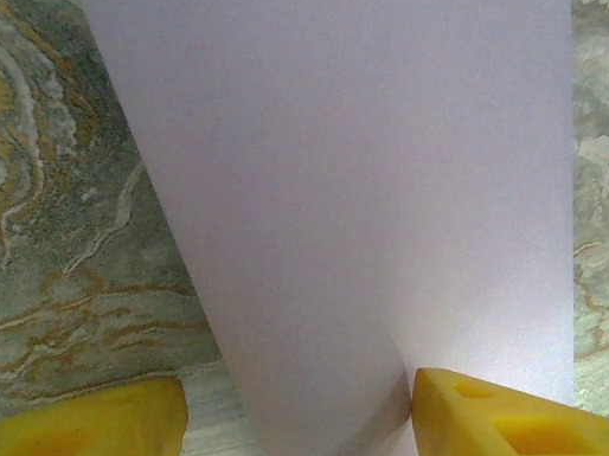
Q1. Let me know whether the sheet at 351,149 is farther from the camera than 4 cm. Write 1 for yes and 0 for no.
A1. 1

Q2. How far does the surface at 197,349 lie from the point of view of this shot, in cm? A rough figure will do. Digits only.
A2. 9

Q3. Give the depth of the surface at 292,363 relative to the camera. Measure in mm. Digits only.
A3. 93

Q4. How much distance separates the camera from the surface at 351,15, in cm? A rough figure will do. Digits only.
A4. 7

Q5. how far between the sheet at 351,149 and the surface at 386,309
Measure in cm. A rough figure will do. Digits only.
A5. 3

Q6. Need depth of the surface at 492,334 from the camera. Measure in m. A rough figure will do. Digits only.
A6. 0.11

